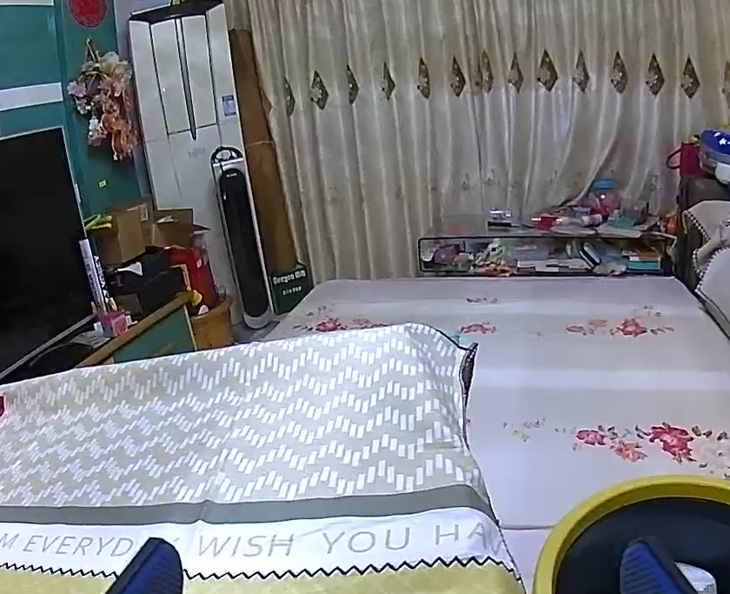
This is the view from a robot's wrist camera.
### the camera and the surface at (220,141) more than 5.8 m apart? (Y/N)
N

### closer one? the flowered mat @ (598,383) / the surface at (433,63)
flowered mat @ (598,383)

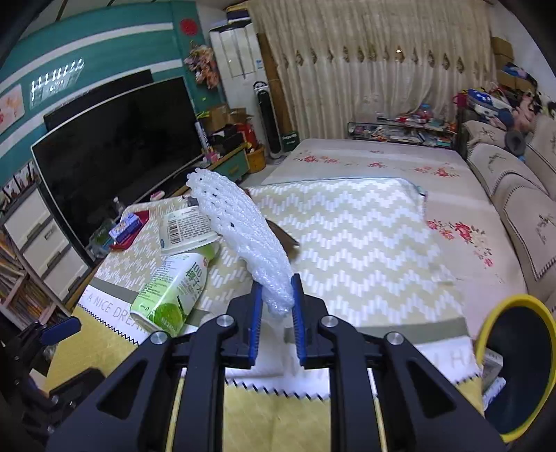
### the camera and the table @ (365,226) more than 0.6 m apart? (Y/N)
N

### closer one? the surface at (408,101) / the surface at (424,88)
surface at (424,88)

